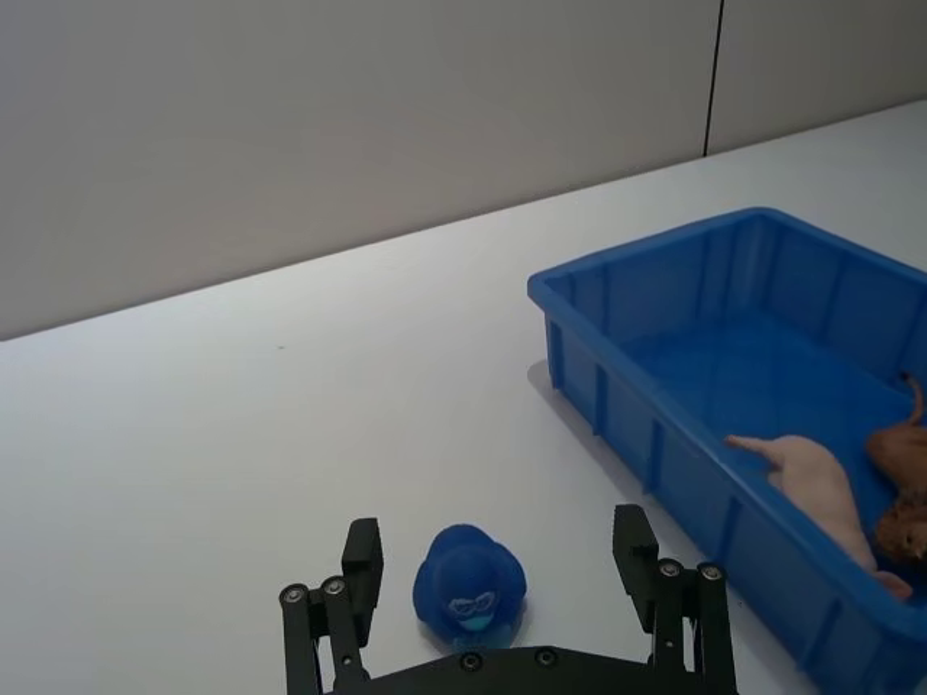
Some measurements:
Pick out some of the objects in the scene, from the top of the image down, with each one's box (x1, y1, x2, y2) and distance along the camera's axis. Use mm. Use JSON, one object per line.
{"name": "blue plastic bin", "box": [529, 208, 927, 694], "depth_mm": 383}
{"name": "blue rubber toy", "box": [413, 524, 527, 652], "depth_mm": 212}

